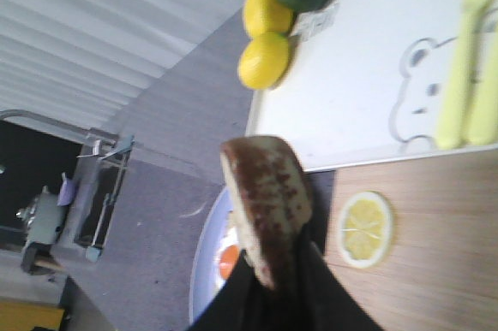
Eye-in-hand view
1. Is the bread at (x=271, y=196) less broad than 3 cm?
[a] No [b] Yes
[b] Yes
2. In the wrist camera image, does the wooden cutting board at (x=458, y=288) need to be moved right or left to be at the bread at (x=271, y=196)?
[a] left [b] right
[a] left
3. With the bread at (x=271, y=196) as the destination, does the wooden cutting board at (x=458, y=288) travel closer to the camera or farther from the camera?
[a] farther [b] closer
[b] closer
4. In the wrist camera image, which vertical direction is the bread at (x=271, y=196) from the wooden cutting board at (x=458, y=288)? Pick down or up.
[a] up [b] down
[a] up
